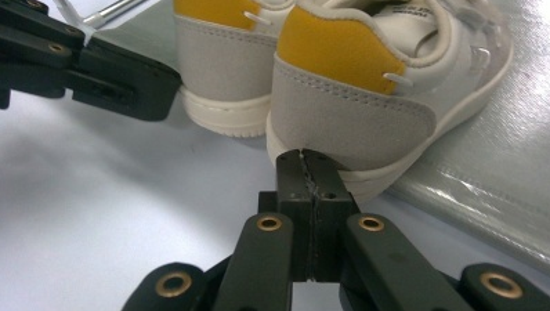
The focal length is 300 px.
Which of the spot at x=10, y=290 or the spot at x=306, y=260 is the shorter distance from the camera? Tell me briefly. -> The spot at x=306, y=260, by the look of it.
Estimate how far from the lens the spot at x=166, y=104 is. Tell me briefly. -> About 6.0 inches.
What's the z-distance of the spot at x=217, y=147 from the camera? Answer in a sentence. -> It's roughly 6.6 inches from the lens.
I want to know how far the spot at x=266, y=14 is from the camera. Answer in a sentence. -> I'd estimate 4.7 inches.
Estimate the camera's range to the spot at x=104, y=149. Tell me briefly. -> 7.0 inches or so.
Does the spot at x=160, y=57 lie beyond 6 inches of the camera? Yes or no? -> Yes
